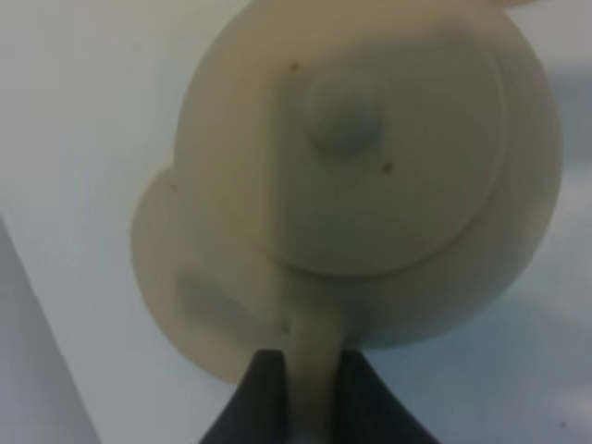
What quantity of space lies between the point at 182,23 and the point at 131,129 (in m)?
0.068

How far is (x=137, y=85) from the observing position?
295mm

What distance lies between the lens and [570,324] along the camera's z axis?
0.655ft

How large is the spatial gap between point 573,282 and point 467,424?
80 mm

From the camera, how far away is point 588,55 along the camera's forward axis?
17.5 cm

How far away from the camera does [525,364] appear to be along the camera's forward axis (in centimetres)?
21.3

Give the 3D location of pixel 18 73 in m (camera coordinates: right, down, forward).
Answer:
(-0.168, -0.089, 0.346)

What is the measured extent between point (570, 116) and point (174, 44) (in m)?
0.180

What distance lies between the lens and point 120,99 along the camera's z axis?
0.999ft

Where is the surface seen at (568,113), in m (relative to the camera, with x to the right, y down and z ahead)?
(0.088, -0.034, 0.183)

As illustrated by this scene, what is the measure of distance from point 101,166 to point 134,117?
0.046 meters

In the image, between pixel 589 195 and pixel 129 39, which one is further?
pixel 129 39

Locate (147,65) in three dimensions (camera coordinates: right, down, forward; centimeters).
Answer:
(-7.5, -7.8, 28.7)

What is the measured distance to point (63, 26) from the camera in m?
0.308

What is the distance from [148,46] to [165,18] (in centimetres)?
1.8

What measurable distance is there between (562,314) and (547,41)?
3.68 inches

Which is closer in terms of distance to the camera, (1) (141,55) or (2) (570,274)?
(2) (570,274)

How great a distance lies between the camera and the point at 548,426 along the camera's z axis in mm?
214

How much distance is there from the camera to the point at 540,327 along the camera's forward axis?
20.7 cm

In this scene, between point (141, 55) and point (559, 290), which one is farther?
point (141, 55)

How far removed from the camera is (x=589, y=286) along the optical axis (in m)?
0.192
